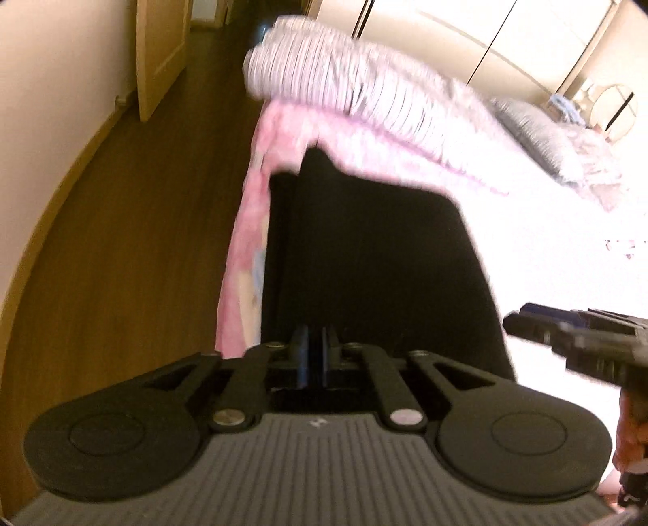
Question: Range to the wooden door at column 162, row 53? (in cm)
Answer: 116.5 centimeters.

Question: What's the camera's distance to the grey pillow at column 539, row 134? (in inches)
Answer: 31.2 inches.

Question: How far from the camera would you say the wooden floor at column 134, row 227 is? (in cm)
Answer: 97.1 centimeters.

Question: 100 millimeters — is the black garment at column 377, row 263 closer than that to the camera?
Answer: No.

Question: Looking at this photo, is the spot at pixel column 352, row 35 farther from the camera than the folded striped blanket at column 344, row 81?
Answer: Yes.

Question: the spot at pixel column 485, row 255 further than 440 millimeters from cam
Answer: Yes.

